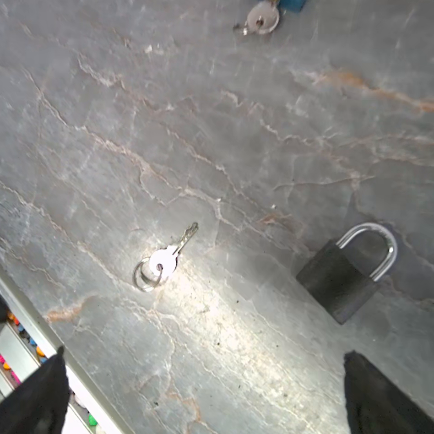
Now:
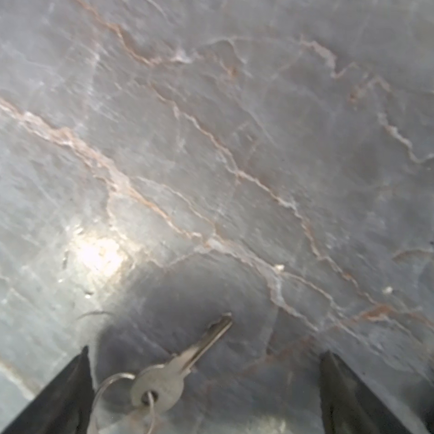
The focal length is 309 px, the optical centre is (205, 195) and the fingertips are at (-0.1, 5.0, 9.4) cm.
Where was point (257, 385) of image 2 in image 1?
[212, 261]
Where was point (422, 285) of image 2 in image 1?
[290, 202]
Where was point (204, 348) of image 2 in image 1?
[184, 242]
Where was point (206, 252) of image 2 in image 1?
[184, 195]
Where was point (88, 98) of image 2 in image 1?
[131, 131]
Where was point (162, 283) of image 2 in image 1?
[165, 212]
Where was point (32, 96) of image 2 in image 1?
[109, 133]
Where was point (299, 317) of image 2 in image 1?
[229, 224]
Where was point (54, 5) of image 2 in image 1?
[117, 93]
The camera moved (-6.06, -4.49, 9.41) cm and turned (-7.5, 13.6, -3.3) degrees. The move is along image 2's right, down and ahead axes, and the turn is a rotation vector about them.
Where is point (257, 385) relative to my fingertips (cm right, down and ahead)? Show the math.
Match in image 1: (212, 261)
Lens distortion: small
With the camera's turn undone = (212, 261) rotated by (7.5, -13.6, 3.3) degrees = (135, 219)
Disparity in y = 219 − 385 = -166 px
Pixels from centre = 219 − 195 = 24 px
Depth = (focal length × move down − pixels from centre × move ahead) / disparity = (309 × (-4.49) − 24 × 9.41) / (-166) = (-1387.41 − 225.84) / (-166) = -1613.25 / (-166) = 9.7 cm
Right of the camera ≈ 1.6 cm
Down from the camera ≈ 5.6 cm
From the fingertips = (right, down, depth) − fingertips = (1.6, 5.6, 9.7) − (-0.1, 5.0, 9.4) = (1.7, 0.6, 0.3) cm
Is that point where the fingertips would close? yes
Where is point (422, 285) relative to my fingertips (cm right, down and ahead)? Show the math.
Match in image 1: (290, 202)
Lens distortion: small
With the camera's turn undone = (290, 202) rotated by (7.5, -13.6, 3.3) degrees = (215, 164)
Disparity in x = 215 − 422 = -207 px
Pixels from centre = 215 − 205 = 10 px
Depth = (focal length × move right − pixels from centre × move ahead) / disparity = (309 × (-6.06) − 10 × 9.41) / (-207) = (-1872.54 − 94.1) / (-207) = -1966.64 / (-207) = 9.5 cm
Right of the camera ≈ 6.6 cm
Down from the camera ≈ 2.6 cm
From the fingertips = (right, down, depth) − fingertips = (6.6, 2.6, 9.5) − (-0.1, 5.0, 9.4) = (6.7, -2.4, 0.1) cm
Is that point where the fingertips would close? no
